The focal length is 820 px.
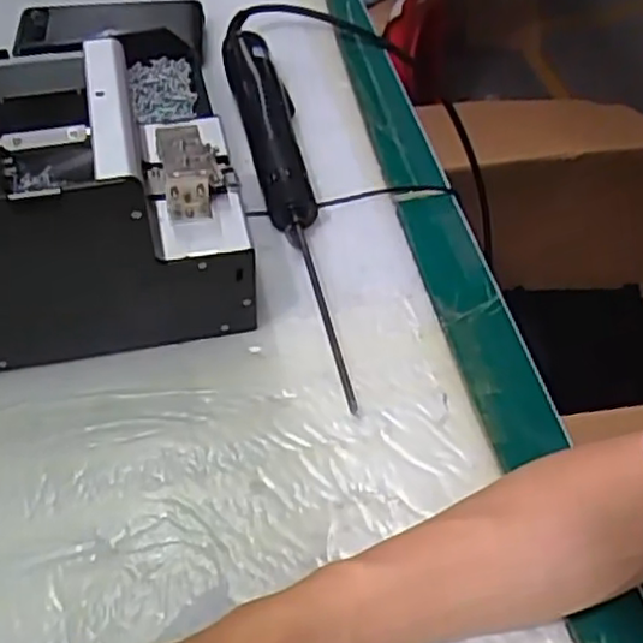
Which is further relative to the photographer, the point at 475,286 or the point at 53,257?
the point at 475,286

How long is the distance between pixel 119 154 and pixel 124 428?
0.510 ft

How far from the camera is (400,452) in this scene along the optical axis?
0.47 meters

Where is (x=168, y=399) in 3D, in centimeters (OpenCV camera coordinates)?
(-9.1, 4.6, 48.5)

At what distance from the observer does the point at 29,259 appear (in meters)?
0.43

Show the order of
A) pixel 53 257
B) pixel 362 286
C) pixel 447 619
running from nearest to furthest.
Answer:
pixel 447 619, pixel 53 257, pixel 362 286

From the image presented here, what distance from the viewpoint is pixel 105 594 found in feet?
1.36

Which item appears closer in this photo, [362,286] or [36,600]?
[36,600]

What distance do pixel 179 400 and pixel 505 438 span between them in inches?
7.49

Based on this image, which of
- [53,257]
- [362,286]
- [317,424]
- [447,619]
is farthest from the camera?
[362,286]

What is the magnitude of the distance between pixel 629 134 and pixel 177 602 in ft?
3.07

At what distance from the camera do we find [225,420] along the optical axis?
479 mm

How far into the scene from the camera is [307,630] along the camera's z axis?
357 millimetres

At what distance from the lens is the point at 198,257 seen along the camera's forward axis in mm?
460

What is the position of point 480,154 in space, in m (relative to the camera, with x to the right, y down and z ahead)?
(0.210, -0.224, 1.108)

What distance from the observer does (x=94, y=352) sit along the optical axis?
500mm

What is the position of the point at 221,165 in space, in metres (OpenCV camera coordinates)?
(-0.062, -0.096, 0.504)

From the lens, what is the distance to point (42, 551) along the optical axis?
42.6cm

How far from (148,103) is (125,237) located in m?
0.21

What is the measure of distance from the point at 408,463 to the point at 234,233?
0.529 feet

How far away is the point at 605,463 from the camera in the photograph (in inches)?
15.81

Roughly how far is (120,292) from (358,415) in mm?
153

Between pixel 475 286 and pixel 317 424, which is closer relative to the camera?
pixel 317 424
